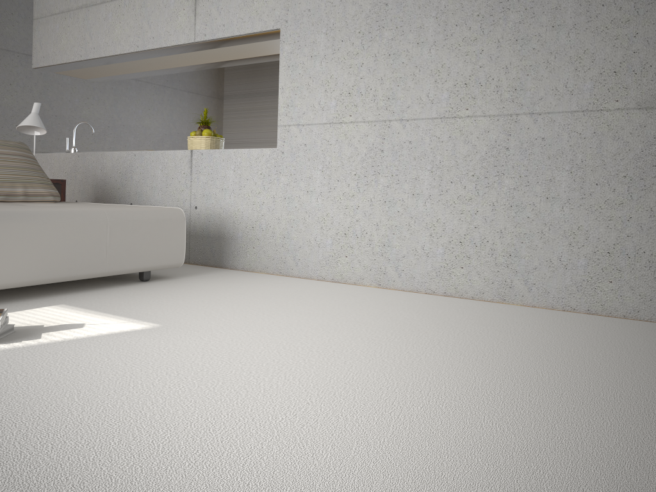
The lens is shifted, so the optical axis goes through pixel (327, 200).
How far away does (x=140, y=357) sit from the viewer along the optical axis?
220cm

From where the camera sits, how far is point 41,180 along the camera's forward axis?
4492 mm

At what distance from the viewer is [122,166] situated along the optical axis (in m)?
5.51

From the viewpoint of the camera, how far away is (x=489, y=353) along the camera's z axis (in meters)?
2.39

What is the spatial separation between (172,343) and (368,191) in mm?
2035

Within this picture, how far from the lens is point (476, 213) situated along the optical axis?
366cm

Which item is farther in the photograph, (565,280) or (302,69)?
(302,69)

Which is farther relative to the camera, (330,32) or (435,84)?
(330,32)

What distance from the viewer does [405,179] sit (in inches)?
155

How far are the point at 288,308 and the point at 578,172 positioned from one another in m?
1.88

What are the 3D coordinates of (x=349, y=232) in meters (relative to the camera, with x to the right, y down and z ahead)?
(0.16, 0.24, 4.16)

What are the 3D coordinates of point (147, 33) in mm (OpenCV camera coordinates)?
(-1697, -1572, 5329)

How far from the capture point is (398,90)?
156 inches

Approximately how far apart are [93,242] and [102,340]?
125cm

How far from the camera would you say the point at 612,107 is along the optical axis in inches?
128

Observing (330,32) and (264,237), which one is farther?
(264,237)

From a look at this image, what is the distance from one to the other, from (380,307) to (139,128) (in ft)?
21.3

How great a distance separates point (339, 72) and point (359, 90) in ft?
0.75

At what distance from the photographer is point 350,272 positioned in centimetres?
415

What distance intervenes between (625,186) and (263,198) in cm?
260

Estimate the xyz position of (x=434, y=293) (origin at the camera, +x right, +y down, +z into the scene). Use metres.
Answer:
(0.72, 0.63, 3.81)

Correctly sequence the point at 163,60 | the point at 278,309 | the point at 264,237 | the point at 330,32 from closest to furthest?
the point at 278,309
the point at 330,32
the point at 264,237
the point at 163,60

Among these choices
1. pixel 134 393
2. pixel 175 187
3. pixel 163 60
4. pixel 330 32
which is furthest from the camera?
pixel 163 60
